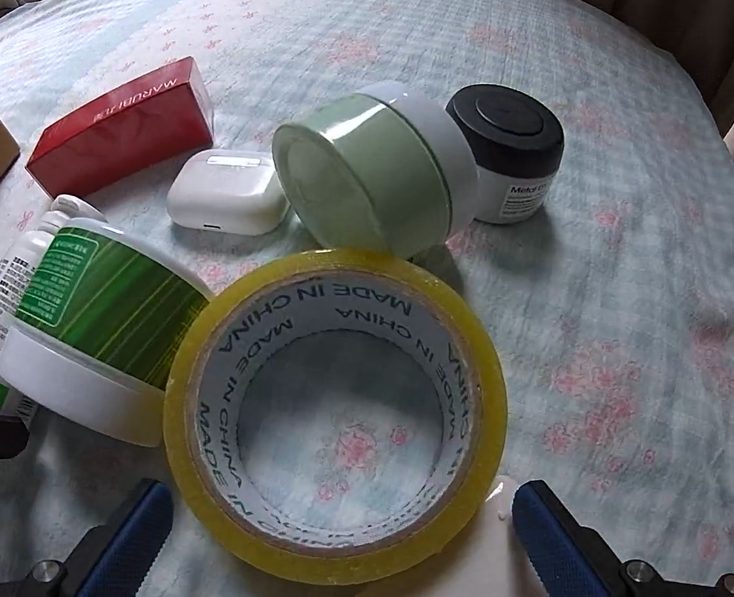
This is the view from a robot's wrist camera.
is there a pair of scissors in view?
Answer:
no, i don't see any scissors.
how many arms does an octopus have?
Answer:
an octopus has eight arms.
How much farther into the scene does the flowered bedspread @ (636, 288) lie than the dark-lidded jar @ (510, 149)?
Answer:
approximately 3.1 centimeters
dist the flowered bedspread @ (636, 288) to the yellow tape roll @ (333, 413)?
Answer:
approximately 15.7 centimeters
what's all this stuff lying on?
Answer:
a pale blue floral fabric cover
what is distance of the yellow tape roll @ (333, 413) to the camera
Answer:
approximately 13.8 centimeters
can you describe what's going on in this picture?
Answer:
a roll of yellowish tape sits up front between the gripper's two fingers, with several jars, a red box and a small white case spread out behind it. there's also a white bottle off to the left, partly hidden by a green jar.
